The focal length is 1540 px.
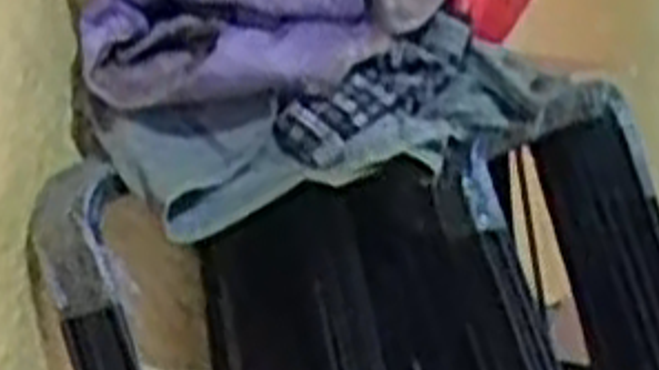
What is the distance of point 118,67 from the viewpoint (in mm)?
1559

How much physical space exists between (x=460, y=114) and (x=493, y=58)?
0.064 meters

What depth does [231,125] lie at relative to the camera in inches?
60.45

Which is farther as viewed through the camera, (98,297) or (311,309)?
(311,309)

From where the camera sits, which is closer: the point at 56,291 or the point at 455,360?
the point at 56,291

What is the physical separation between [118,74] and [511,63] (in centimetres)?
39.3

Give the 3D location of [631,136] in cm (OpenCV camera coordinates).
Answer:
(32.4, -5.2, 167.8)

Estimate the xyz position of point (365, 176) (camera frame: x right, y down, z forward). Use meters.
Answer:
(0.035, -0.009, 1.534)

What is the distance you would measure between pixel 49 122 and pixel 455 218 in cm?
42.9

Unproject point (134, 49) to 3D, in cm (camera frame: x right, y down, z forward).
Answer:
(-19.7, -13.6, 155.8)

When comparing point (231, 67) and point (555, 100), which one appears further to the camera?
point (555, 100)

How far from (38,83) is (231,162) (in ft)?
0.819

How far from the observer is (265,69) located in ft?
4.635

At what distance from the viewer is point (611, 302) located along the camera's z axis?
5.986 ft

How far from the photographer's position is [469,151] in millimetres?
1559

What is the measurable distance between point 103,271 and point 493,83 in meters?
0.431

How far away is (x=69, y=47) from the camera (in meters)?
1.576

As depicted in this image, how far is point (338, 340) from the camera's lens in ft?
5.557

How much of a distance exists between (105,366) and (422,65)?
43.2 centimetres

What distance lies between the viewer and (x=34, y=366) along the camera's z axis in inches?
63.91

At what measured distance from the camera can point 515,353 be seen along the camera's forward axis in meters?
1.703
